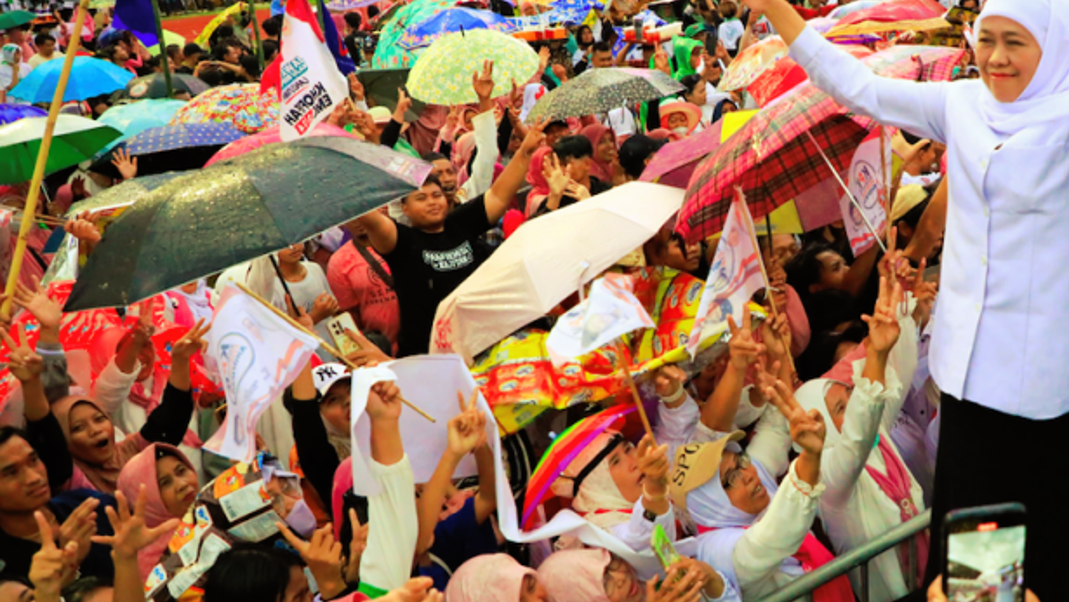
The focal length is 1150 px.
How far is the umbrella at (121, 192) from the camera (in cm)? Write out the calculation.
Edges: (69, 218), (181, 171)
Real size ≈ 39.8 cm
Size in the image = sqrt((181 - 69)^2 + (218 - 171)^2) = 121 px
Depth = focal length * real size / size in the image = 1150 * 39.8 / 121 = 378.3 cm
